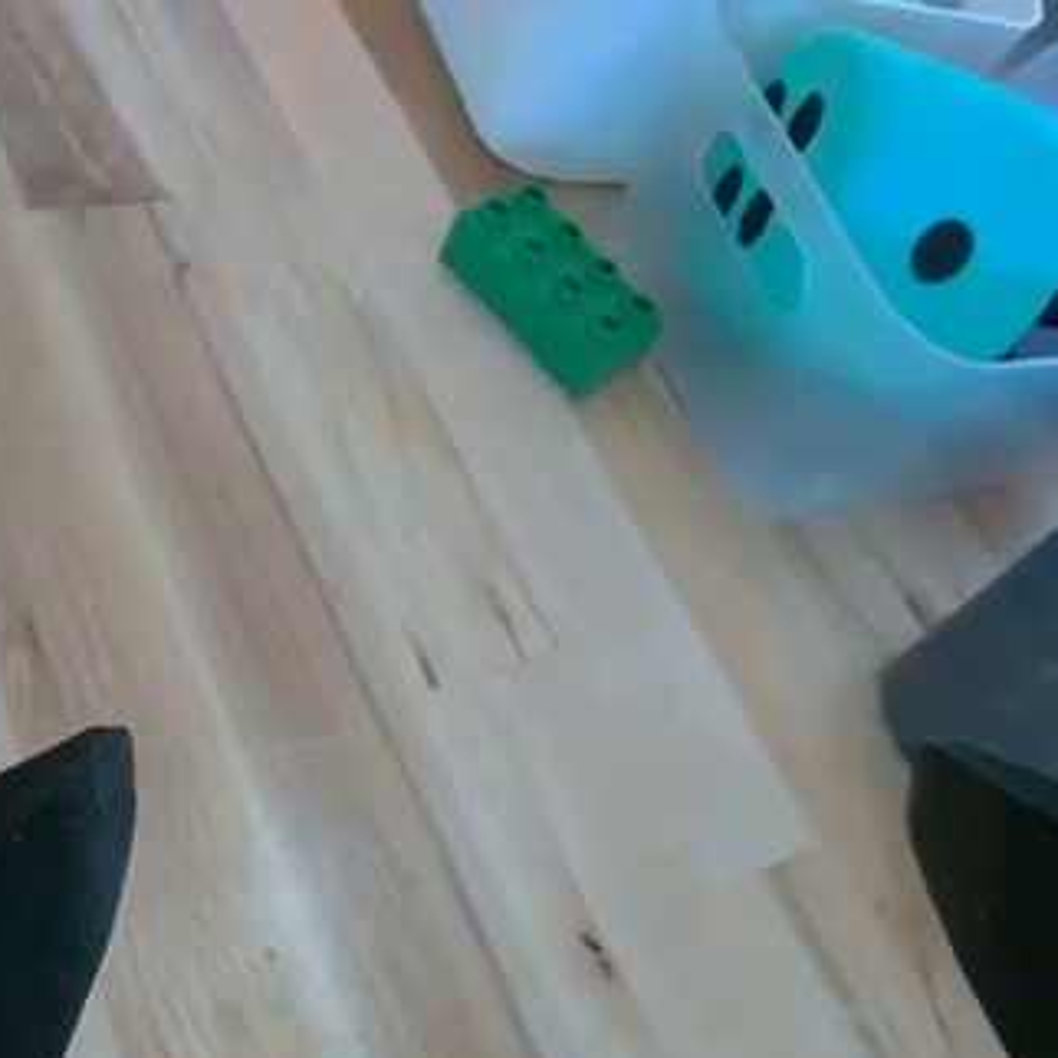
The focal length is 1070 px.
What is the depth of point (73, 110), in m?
0.311
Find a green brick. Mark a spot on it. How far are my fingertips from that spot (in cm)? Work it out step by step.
Where the fingertips would meet: at (532, 777), depth ≈ 10.9 cm
Green brick: at (527, 261), depth ≈ 31.1 cm
Ahead = object depth - fingertip depth = 31.1 - 10.9 = 20.2 cm
Right of the fingertips ≈ 1.8 cm
Down from the fingertips ≈ -11.5 cm
Distance = √(ahead² + right² + down²) = √(20.2² + 1.8² + (-11.5)²) = 23.3 cm
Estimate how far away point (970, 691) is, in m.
0.270
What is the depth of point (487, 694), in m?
0.262
